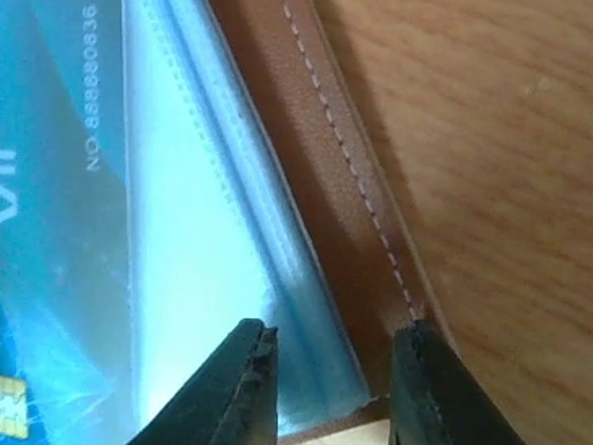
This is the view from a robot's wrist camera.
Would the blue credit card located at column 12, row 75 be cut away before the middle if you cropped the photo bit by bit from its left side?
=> yes
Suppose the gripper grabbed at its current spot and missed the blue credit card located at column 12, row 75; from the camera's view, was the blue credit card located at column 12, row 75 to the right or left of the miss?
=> left
